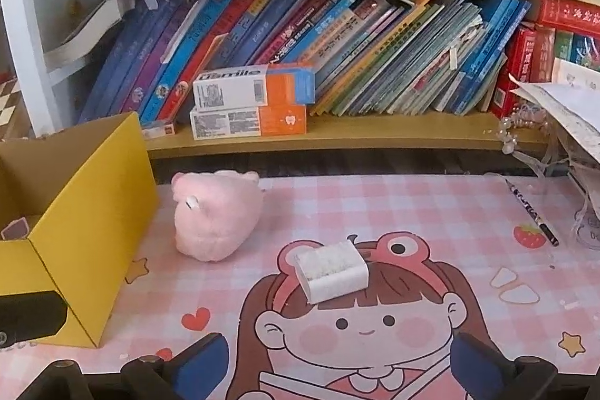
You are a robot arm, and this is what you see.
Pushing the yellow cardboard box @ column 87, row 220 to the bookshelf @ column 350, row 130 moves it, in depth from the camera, farther
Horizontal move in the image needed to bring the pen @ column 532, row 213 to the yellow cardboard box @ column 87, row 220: left.
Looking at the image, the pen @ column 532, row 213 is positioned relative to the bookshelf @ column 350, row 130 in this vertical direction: down.
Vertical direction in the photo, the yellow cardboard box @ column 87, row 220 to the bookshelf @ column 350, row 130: up.
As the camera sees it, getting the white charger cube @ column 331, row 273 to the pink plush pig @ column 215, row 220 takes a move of 9.6 cm to the left, 4.3 cm up and 0.9 cm forward.
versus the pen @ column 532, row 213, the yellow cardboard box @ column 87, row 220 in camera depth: closer
